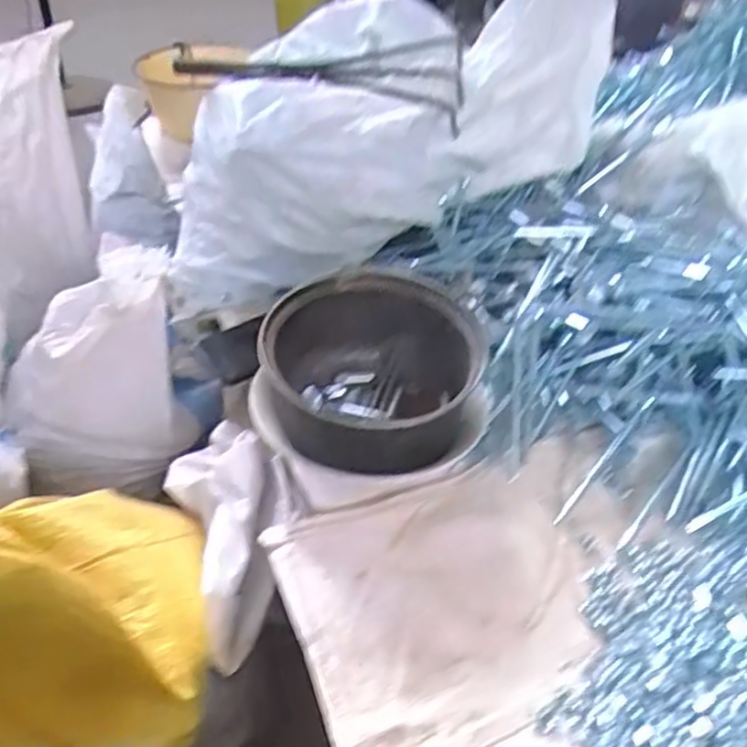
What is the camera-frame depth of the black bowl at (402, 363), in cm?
57.1
